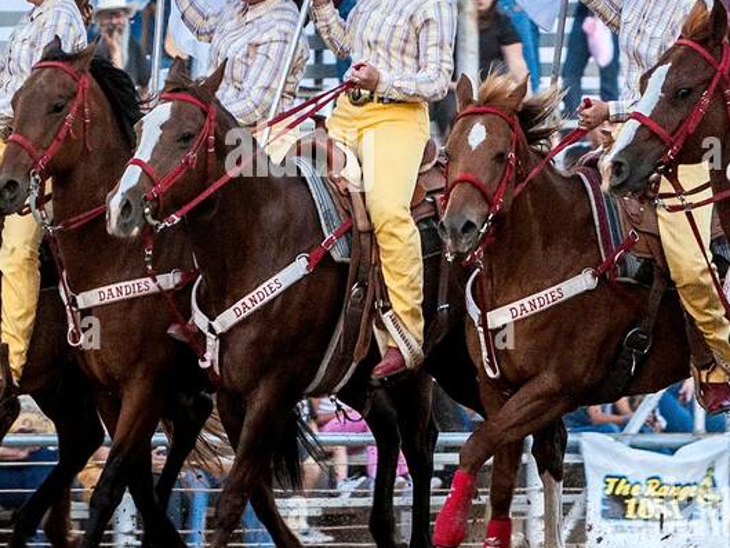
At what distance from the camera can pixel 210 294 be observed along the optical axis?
11.3 m

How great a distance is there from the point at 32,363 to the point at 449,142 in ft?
7.94

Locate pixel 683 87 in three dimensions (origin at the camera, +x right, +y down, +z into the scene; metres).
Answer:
(1.37, -0.80, 10.60)

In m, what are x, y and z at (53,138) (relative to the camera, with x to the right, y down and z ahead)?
(-1.42, -0.62, 11.20)

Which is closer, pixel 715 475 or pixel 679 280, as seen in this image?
pixel 679 280

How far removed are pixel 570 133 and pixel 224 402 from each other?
6.76 ft

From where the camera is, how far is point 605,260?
37.6 ft

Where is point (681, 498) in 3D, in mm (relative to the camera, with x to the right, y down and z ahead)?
(1946, 1385, 15271)

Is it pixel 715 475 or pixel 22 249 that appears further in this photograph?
pixel 715 475

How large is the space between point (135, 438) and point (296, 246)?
1.16m

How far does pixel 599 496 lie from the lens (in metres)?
15.3

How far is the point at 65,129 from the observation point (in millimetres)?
11237

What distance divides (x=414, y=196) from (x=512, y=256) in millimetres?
707

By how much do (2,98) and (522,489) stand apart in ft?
16.9

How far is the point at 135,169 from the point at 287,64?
5.26ft

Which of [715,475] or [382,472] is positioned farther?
[715,475]

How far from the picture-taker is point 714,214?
11113mm

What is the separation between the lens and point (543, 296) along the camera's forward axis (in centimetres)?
1131

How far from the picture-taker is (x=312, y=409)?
554 inches

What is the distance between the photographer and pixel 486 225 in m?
11.1

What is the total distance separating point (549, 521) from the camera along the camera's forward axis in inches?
503
